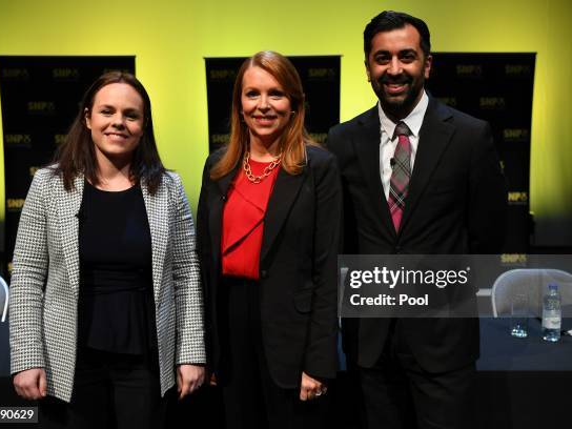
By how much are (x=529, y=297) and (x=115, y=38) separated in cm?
489

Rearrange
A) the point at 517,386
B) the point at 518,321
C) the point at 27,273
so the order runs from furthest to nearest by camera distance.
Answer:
the point at 518,321
the point at 517,386
the point at 27,273

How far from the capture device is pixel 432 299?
2018 mm

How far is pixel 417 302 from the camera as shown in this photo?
2.02 meters

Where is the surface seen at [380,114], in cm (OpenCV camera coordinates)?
(28, -30, 205)

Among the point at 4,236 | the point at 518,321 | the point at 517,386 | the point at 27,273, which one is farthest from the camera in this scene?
the point at 4,236

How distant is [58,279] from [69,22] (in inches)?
218

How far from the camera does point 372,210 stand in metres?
1.96

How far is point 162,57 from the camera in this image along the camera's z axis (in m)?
6.77

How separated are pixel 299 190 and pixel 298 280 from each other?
25cm

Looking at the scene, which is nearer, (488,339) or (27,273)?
(27,273)

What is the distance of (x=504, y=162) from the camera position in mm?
6425

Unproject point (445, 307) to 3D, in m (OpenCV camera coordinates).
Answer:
(0.46, 0.27, 2.01)

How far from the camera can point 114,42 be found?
6.74m

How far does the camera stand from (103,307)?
1.83 metres

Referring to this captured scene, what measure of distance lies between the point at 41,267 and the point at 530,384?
1.64 meters

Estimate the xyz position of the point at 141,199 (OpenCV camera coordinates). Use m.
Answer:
(-0.40, -0.04, 1.90)

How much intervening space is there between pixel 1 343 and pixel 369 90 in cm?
490

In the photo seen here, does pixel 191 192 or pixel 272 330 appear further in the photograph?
pixel 191 192

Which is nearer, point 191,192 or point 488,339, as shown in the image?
point 488,339

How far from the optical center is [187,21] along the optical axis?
6702mm

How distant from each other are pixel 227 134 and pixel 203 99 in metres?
0.72

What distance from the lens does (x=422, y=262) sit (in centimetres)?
194
